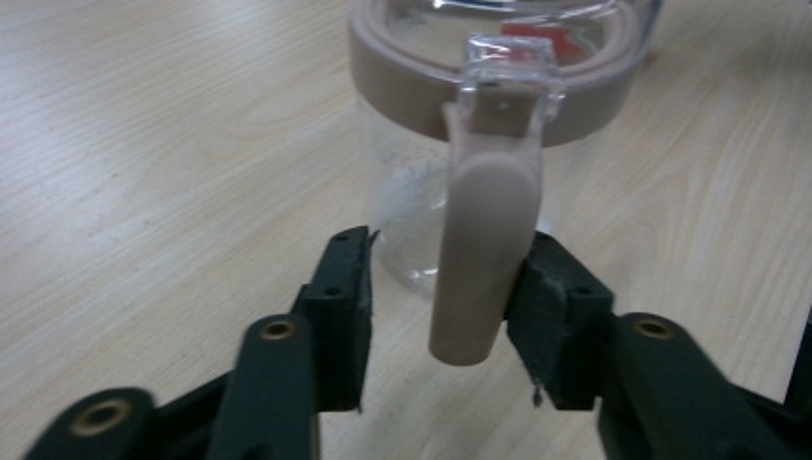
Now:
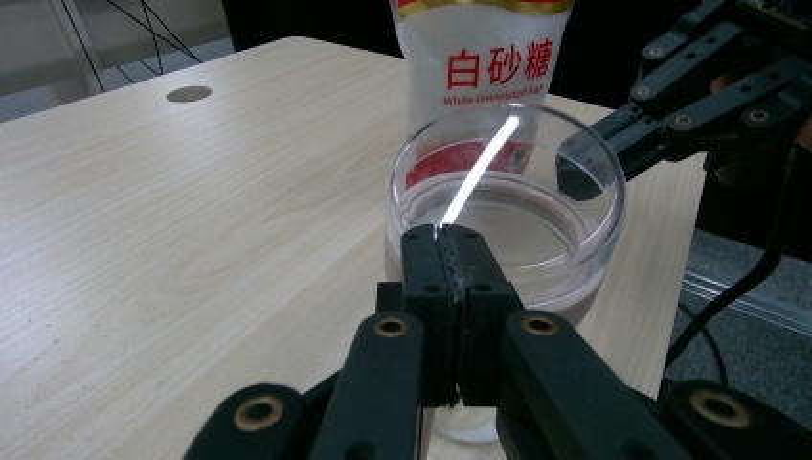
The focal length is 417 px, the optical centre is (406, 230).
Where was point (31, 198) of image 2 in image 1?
[81, 38]
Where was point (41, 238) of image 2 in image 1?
[93, 77]
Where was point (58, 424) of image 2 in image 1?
[122, 253]
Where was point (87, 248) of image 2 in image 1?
[141, 89]
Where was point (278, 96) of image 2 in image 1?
out of view
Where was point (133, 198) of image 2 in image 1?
[186, 43]
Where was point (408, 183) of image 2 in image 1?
out of view
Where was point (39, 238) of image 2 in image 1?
[91, 77]
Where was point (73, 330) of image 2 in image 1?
[131, 167]
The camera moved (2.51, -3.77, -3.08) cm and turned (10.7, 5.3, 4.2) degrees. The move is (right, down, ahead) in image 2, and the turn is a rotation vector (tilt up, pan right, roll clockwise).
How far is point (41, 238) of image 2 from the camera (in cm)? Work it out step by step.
Match in image 1: (93, 77)
Lens distortion: small
With the camera's turn undone = (93, 77) rotated by (-10.7, -5.3, -4.2) degrees = (37, 177)
Parallax in y = 177 - 238 = -61 px
Pixels from centre = 177 - 230 = -53 px
Depth = (focal length × move down - pixels from centre × move ahead) / parallax = (417 × (-3.77) - (-53) × (-3.08)) / (-61) = (-1572.09 - 163.24) / (-61) = -1735.33 / (-61) = 28.4 cm
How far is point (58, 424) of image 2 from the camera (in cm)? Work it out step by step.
Match in image 1: (122, 253)
Lens distortion: small
With the camera's turn undone = (122, 253) rotated by (-10.7, -5.3, -4.2) degrees = (56, 362)
Parallax in y = 362 - 424 = -62 px
Pixels from centre = 362 - 230 = 132 px
Depth = (focal length × move down - pixels from centre × move ahead) / parallax = (417 × (-3.77) - 132 × (-3.08)) / (-62) = (-1572.09 - (-406.56)) / (-62) = -1165.53 / (-62) = 18.8 cm
